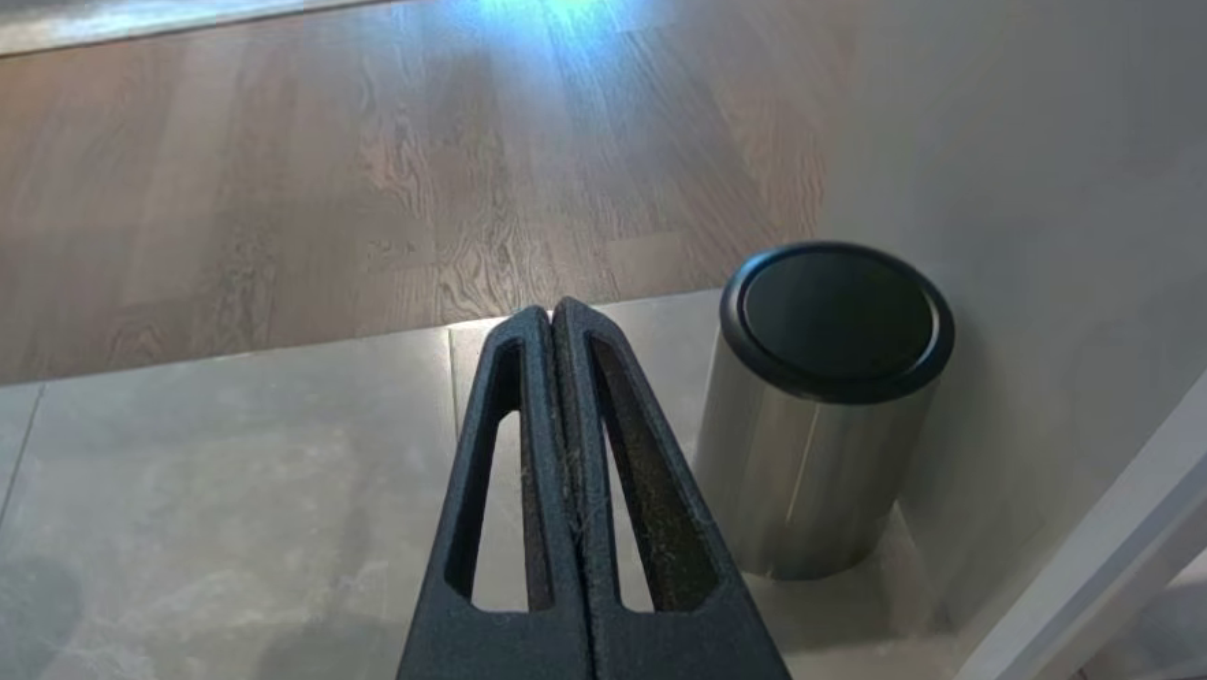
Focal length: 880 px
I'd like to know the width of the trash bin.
Approx. 18.8 cm.
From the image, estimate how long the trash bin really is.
Approx. 35.7 cm.
